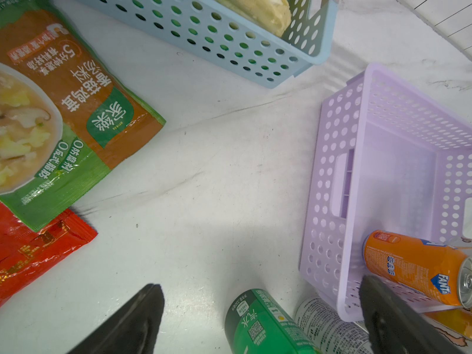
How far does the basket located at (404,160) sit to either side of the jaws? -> My estimate is 279 millimeters to the right.
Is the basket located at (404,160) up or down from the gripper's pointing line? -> In the end effector's frame, the vertical direction toward the basket located at (404,160) is down.
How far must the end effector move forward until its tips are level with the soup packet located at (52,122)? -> About 94 millimeters.
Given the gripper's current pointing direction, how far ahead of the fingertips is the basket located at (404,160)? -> Looks like 273 millimeters.
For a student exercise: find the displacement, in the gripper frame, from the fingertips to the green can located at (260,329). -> The move is 10 millimeters to the right, 108 millimeters down and 40 millimeters forward.
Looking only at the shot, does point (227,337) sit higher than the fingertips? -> No.
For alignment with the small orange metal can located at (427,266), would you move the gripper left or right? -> Right, I think.
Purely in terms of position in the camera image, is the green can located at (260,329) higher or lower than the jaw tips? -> The green can located at (260,329) is lower in the camera image.
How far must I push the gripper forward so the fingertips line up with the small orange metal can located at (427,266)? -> Estimated 100 millimeters.
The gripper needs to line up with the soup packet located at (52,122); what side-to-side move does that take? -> Close to 154 millimeters to the left.
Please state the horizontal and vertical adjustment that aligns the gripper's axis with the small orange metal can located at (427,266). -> The alignment correction needed for the small orange metal can located at (427,266) in the tool frame is 206 millimeters to the right and 101 millimeters down.
